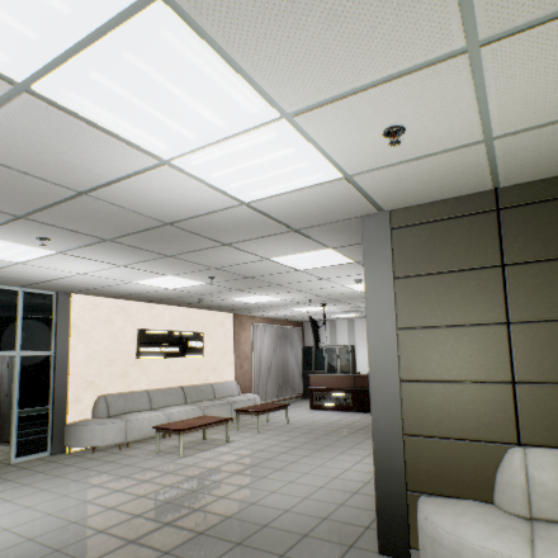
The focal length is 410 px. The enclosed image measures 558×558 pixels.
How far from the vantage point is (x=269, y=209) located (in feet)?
13.2

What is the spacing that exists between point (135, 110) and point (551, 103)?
240cm

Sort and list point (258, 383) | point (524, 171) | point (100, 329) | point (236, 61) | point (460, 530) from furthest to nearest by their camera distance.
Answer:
point (258, 383) > point (100, 329) > point (524, 171) > point (460, 530) > point (236, 61)

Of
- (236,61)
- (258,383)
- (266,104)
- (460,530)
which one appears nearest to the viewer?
(236,61)

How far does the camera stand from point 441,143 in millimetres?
2890

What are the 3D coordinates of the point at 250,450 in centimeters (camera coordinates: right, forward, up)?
(-58, 783, -344)

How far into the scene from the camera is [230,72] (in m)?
2.11

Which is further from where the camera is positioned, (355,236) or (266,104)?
(355,236)

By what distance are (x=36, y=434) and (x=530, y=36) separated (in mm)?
9104

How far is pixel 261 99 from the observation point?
2.33 metres

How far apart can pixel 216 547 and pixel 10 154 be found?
3.86 m

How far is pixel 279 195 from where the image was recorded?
370 cm

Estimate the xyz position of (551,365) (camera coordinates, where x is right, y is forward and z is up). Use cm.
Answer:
(218, 329, -71)

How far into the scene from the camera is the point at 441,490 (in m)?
3.52

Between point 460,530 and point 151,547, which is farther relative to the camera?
point 151,547

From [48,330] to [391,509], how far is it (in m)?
7.33

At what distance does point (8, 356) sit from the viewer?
30.9 ft

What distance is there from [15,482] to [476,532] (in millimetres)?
6512

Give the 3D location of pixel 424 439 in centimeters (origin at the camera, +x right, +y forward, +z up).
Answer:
(133, 366, -148)

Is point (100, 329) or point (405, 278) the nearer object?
point (405, 278)

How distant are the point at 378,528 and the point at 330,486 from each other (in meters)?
2.02

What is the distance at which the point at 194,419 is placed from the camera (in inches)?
339

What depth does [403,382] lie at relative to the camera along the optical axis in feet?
12.6
